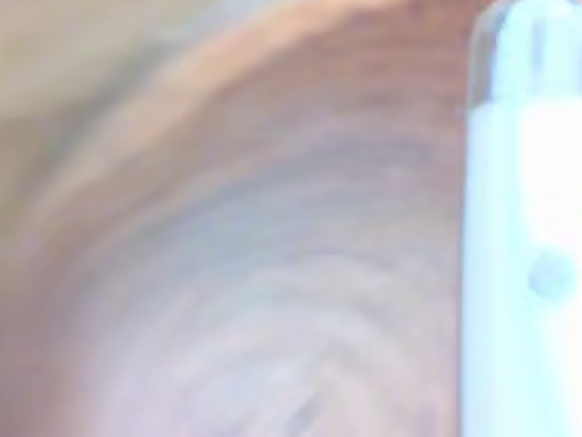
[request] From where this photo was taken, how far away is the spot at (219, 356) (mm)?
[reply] 270 mm
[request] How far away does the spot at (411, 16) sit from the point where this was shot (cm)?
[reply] 25.0 cm
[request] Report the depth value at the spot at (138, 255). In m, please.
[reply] 0.265 m
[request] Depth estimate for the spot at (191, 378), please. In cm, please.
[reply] 26.9 cm
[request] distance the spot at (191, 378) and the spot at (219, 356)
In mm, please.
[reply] 7 mm
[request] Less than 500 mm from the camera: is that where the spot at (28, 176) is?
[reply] Yes
